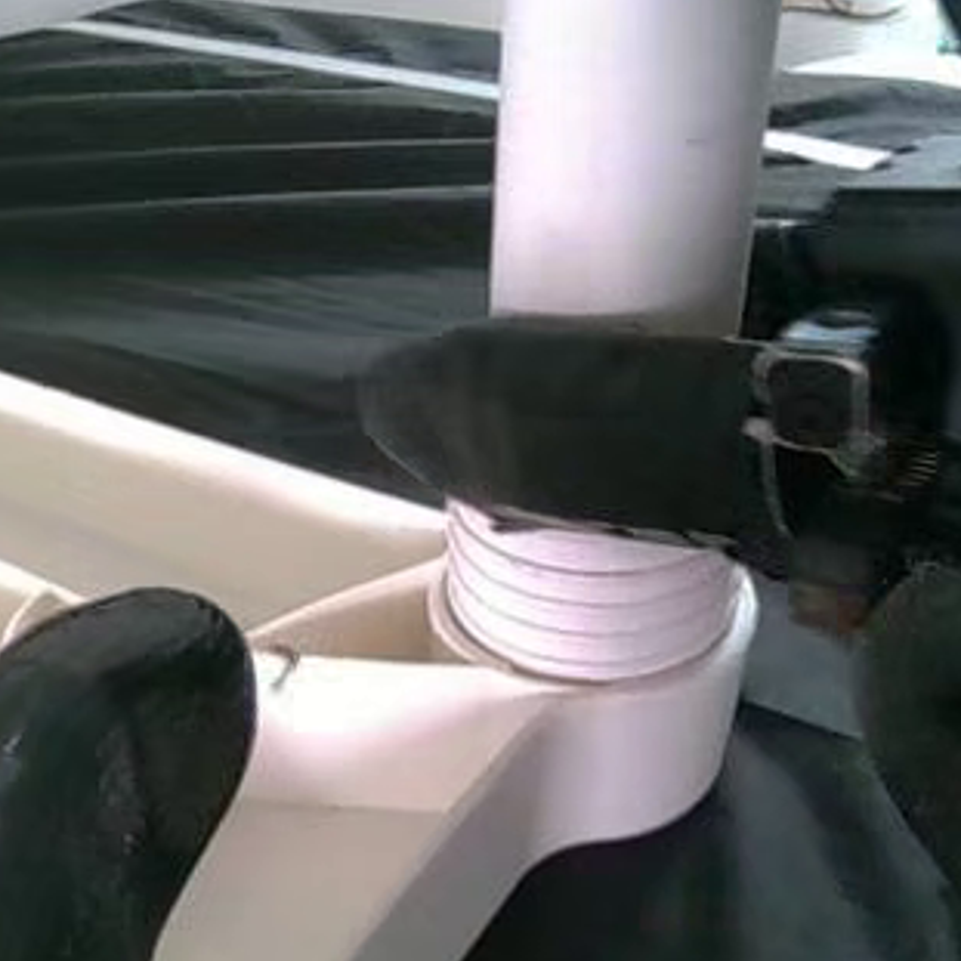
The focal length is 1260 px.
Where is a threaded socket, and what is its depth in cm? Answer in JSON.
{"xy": [594, 613], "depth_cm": 19.3}
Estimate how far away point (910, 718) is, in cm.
9.4
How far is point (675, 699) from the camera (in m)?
0.214
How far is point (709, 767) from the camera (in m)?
0.239
